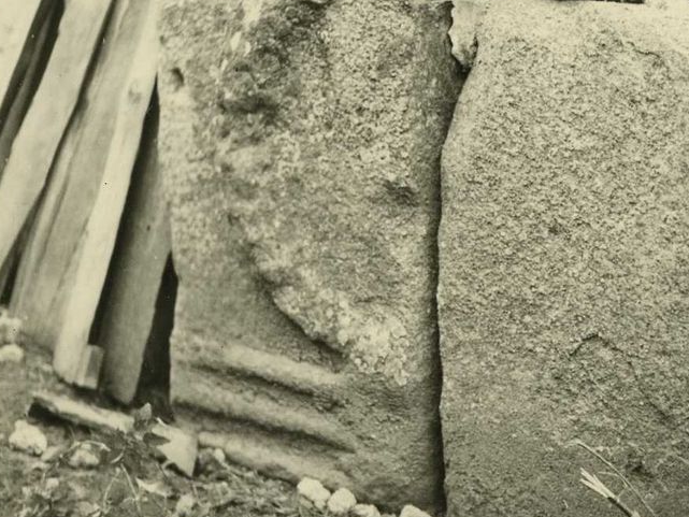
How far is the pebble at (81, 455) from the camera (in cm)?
240.8
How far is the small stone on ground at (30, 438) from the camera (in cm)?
246.7
